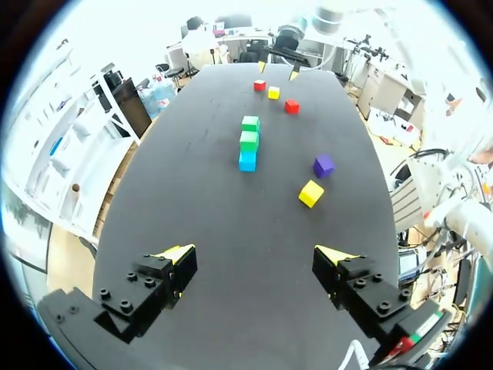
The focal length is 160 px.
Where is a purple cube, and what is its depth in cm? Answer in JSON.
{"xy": [324, 166], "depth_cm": 29.3}
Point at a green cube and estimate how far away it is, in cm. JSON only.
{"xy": [249, 139], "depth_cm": 28.8}
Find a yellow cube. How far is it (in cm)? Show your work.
Position in the image: (312, 190)
Opposite edges: (304, 202), (318, 184)
Apparent size = sqrt((318 - 304)^2 + (202 - 184)^2) = 23 px
Actual size: about 4.0 cm
Depth = focal length * actual size / apparent size = 160 * 4.0 / 23 = 27.8 cm
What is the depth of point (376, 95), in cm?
126.0
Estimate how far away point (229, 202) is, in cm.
29.6
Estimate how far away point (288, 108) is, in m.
0.407
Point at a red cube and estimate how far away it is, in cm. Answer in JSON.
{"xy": [291, 107], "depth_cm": 39.8}
